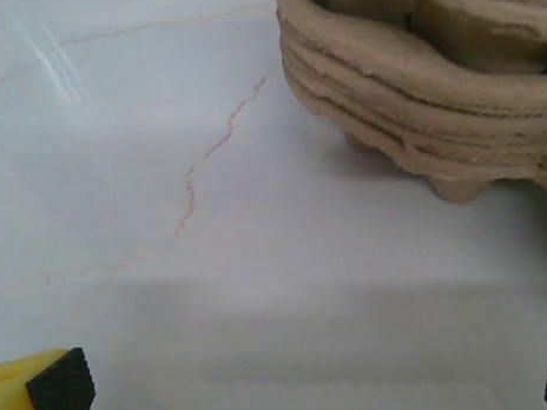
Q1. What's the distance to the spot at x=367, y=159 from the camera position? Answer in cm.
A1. about 18 centimetres

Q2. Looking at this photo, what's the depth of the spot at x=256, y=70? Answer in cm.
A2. about 23 centimetres

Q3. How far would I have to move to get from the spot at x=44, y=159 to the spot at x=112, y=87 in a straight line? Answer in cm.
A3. about 5 centimetres

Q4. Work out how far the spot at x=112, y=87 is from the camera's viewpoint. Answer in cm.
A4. about 23 centimetres

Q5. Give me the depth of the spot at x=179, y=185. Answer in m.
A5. about 0.19 metres

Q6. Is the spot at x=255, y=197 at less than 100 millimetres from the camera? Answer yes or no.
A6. no

